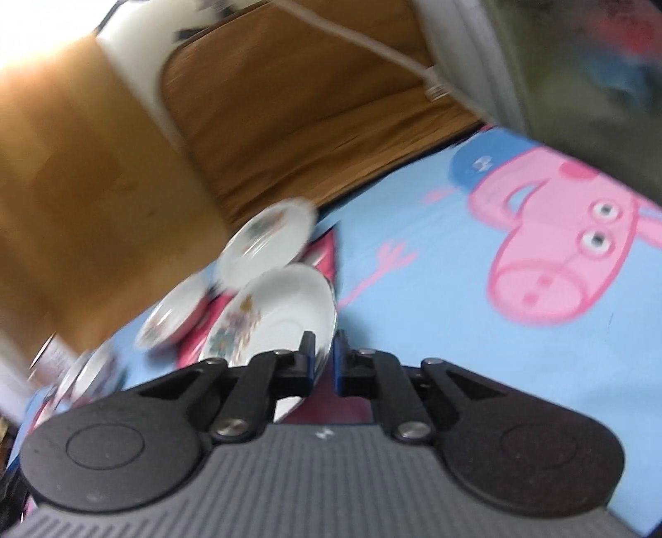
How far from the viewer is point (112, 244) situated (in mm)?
440

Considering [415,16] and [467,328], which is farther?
[415,16]

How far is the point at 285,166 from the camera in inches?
15.94

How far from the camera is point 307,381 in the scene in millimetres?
91

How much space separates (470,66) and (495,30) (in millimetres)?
78

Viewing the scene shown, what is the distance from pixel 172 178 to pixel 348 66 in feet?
0.97

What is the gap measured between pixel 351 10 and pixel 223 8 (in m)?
0.17

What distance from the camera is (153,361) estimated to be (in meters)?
0.30

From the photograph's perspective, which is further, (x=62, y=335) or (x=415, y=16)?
(x=62, y=335)

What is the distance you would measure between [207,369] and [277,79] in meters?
0.37

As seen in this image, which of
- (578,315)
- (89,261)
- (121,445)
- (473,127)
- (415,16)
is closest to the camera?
(121,445)

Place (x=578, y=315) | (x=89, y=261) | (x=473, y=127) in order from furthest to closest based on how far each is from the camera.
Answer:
(x=89, y=261) → (x=473, y=127) → (x=578, y=315)

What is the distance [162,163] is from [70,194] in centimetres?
18.5

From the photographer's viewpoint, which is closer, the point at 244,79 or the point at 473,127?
the point at 473,127

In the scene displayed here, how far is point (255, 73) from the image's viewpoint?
1.080ft

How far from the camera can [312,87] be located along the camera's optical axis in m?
0.35

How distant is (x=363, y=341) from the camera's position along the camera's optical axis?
0.591ft

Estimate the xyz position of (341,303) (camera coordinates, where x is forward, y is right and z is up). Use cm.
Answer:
(21.4, 1.3, -2.7)

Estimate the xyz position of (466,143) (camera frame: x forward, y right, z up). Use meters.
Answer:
(0.277, 0.149, 0.126)

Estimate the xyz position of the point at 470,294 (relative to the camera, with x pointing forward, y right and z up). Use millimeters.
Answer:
(163, 85, -17)

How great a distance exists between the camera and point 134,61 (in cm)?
29.5

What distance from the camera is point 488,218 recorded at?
19.5 centimetres

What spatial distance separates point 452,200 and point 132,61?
1.432ft
